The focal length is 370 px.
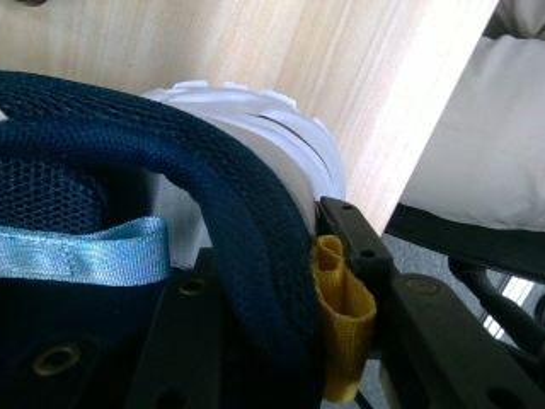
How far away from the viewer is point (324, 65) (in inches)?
8.82

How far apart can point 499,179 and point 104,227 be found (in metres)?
0.37

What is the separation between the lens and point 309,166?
0.14 metres

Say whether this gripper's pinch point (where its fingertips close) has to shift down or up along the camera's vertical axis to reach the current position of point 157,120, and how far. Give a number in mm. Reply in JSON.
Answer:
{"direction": "up", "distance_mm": 25}

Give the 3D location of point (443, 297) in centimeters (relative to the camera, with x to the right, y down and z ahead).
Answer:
(3.3, 1.8, 7.2)

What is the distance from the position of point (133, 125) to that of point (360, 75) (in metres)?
0.19

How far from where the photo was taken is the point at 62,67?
0.20 metres

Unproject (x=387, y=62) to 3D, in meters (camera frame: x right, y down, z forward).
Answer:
(0.070, -0.087, 0.229)

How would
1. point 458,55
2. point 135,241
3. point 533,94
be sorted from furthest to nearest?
point 533,94 > point 458,55 > point 135,241

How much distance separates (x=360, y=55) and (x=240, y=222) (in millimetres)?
188

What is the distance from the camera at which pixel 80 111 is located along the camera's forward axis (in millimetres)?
72

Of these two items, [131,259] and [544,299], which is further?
[544,299]

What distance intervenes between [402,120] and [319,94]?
0.06 meters

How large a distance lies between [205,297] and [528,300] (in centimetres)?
138.5

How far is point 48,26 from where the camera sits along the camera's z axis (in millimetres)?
193

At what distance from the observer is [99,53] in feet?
0.66

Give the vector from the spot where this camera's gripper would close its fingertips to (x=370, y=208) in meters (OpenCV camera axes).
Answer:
(0.064, -0.005, 0.144)

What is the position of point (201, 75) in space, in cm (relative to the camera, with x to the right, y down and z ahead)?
(-4.2, -7.5, 21.5)

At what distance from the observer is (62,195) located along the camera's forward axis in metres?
0.08

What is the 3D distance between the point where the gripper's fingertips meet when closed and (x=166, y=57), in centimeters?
14.7

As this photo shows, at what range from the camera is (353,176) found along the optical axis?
248mm

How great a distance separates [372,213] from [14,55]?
0.780 ft

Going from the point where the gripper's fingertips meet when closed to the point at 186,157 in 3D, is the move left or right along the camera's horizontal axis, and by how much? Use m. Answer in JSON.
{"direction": "left", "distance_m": 0.021}

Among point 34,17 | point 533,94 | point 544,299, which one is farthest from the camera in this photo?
point 544,299

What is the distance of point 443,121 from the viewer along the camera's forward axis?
35.4 cm

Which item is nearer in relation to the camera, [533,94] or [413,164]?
[413,164]

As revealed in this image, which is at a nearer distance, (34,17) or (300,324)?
(300,324)
